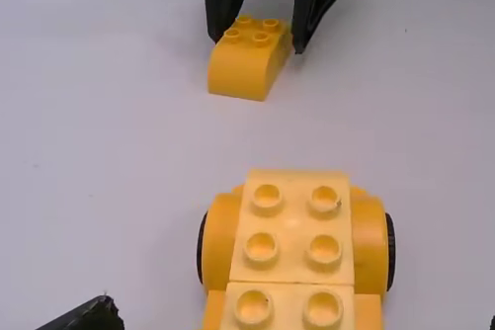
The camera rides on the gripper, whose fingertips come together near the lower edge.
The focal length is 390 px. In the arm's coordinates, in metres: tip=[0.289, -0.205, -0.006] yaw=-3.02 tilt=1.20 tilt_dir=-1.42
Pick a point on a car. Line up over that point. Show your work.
Car: pixel (287, 236)
Going straight down, the gripper lands at: (304, 320)
Gap right in the picture ≈ -0.005 m
Gap up in the picture ≈ 0.021 m
Picture right, in the arm's axes = (cos(yaw), sin(yaw)) = (cos(-3.02), sin(-3.02)) = (-0.993, -0.121)
Picture up, in the arm's axes = (-sin(yaw), cos(yaw)) = (0.121, -0.993)
Move = gap right * picture right + gap up * picture up = -0.005 * (-0.993, -0.121) + 0.021 * (0.121, -0.993) = (0.008, -0.020) m
Target = tip + move = (0.289, -0.205) + (0.008, -0.020) = (0.297, -0.225) m
Length of the move = sqrt(0.008^2 + (-0.020)^2) = 0.022 m
Already lined up (within 0.02 m)? 0.022 >= 0.02, so no
